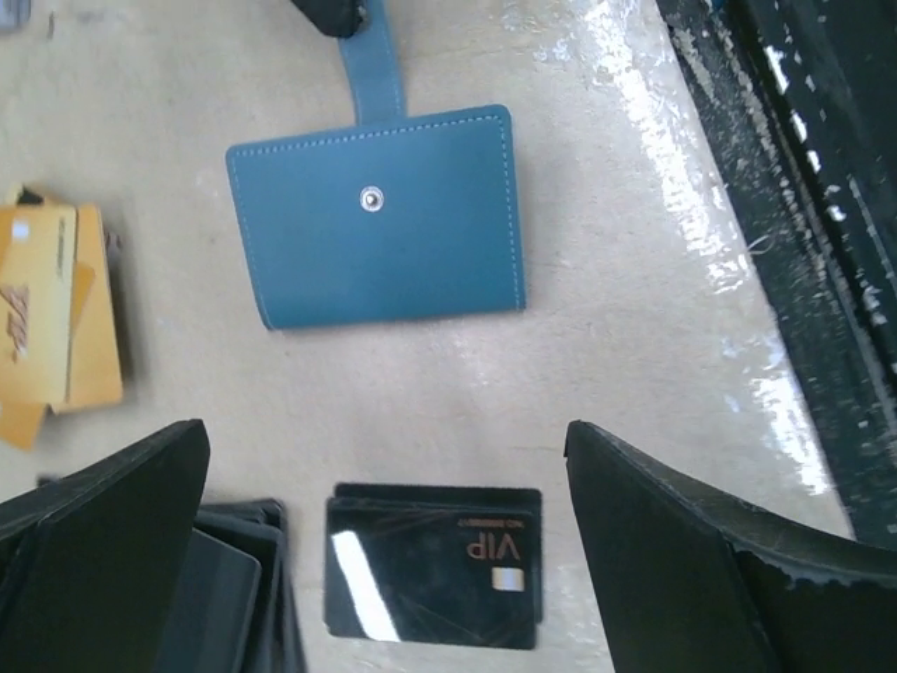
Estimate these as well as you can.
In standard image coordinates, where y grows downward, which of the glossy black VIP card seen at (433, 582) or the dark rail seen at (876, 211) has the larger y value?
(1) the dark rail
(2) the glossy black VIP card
(2) the glossy black VIP card
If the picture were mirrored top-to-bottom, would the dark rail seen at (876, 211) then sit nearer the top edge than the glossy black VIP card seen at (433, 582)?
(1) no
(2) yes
(1) no
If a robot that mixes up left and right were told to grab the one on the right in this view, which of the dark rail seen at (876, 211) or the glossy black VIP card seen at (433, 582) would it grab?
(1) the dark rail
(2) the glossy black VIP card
(2) the glossy black VIP card
